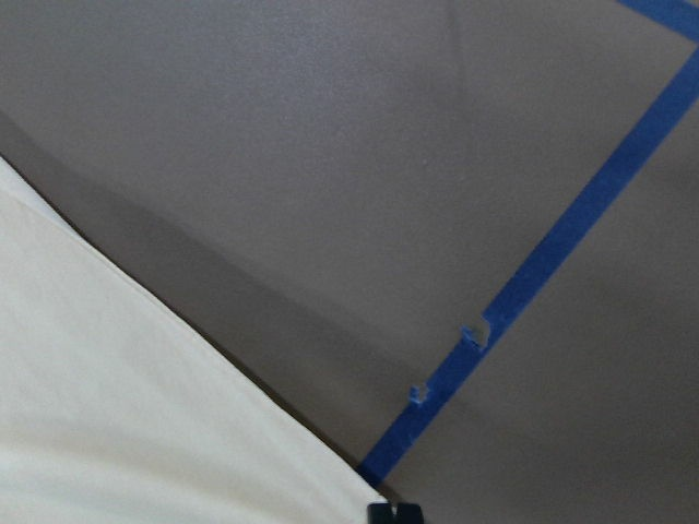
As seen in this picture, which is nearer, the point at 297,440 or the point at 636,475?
the point at 636,475

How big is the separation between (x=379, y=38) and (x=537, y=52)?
0.202 feet

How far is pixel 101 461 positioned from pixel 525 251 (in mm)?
196

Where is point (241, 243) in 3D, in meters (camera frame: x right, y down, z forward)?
(-0.047, -0.007, 0.217)

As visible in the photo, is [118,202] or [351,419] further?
[118,202]

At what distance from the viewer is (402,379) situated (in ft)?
0.626

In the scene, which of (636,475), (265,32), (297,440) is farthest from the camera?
(265,32)

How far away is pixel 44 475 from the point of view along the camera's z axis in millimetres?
223

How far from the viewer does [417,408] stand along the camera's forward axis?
7.41 inches

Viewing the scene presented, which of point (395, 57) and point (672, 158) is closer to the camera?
point (672, 158)

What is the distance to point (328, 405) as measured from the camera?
0.654 ft

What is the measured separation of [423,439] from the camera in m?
0.187

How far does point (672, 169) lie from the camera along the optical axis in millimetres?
167

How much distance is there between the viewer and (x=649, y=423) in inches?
6.46

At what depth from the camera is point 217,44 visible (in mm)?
229

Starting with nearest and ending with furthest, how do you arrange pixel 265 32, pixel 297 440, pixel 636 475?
pixel 636 475 → pixel 297 440 → pixel 265 32

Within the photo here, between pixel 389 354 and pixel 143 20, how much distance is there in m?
0.197

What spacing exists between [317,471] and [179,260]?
0.356 ft

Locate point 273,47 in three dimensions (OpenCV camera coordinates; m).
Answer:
(-0.034, -0.093, 0.219)

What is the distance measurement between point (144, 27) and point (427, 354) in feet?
0.665

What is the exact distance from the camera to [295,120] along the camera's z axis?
21.3 cm

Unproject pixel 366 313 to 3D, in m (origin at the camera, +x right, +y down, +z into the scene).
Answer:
(0.006, 0.021, 0.197)

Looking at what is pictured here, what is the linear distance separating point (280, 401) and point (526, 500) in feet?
0.323
